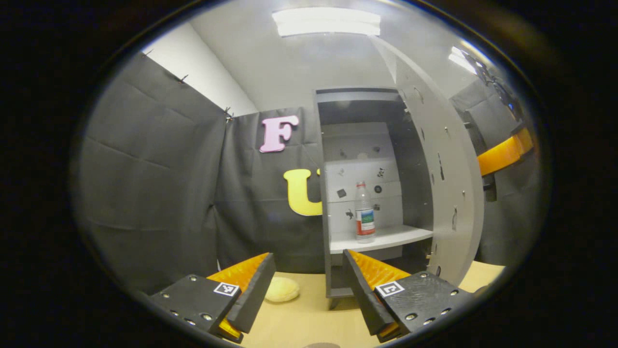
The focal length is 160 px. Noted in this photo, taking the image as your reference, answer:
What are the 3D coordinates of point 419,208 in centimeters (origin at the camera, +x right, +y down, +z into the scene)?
(44.1, 14.6, 48.4)

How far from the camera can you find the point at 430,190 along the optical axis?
1.315 ft

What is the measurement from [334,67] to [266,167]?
1.966 m

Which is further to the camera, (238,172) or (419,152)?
(238,172)

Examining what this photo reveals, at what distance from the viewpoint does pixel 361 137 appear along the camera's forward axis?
30.78 inches

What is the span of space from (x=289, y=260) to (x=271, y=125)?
1.081 m

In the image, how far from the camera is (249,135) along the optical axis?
1.103 meters

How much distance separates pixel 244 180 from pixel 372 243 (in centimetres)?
86.1

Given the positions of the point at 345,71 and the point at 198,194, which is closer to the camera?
the point at 198,194

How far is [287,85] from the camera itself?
209.7cm

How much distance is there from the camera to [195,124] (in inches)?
32.26

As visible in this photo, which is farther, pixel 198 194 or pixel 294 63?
pixel 294 63

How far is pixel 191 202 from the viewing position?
0.736 meters

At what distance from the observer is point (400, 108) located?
540mm

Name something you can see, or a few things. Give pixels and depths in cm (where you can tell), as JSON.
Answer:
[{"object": "cabinet shelf", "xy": [382, 238], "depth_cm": 47.5}, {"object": "tan bench", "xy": [309, 314]}, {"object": "grey cabinet", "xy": [325, 193], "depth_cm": 43.0}]

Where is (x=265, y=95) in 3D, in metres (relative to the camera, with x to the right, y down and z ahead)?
(-0.752, -1.616, 2.334)

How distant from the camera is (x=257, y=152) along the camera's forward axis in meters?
1.040

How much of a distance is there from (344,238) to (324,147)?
514mm
